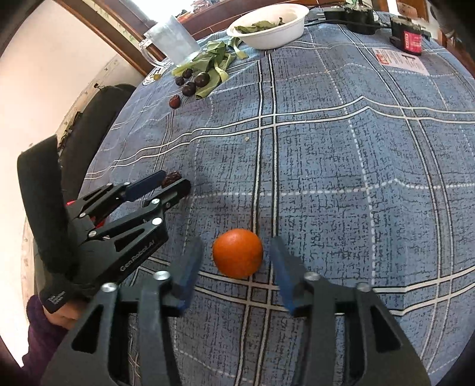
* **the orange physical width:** 3.2 cm.
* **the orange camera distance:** 10.2 cm.
